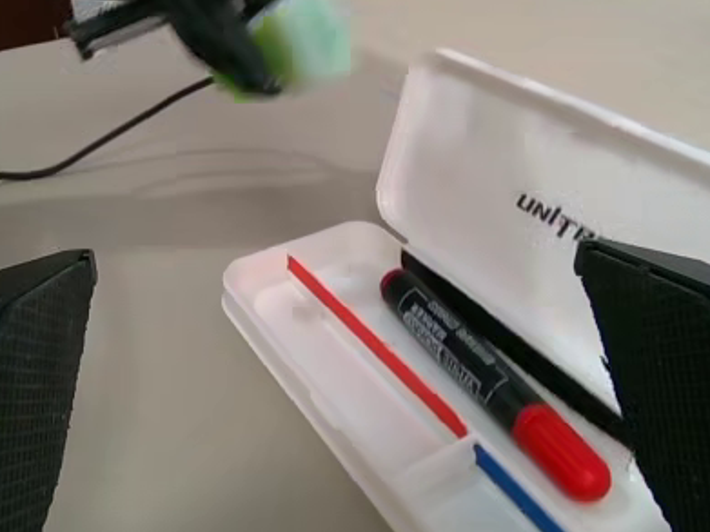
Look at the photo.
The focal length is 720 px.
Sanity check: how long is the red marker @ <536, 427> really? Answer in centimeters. around 11.8 centimeters
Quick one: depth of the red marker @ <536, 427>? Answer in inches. around 9.2 inches
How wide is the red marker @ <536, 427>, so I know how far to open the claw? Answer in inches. around 0.6 inches
